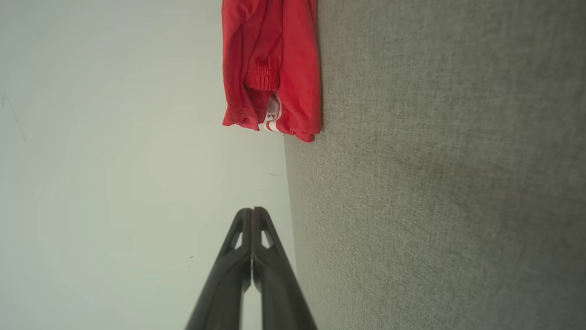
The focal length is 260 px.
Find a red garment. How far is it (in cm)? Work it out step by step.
Position in the image: (269, 27)
Opposite edges: (223, 71), (319, 70)
Span in the image = sqrt((319 - 223)^2 + (71 - 70)^2) = 96 px
Physical span ≈ 7.4 cm
Depth = focal length * physical span / span in the image = 260 * 7.4 / 96 = 20.0 cm
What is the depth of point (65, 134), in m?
0.463
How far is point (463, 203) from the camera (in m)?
0.101
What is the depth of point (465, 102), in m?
0.093
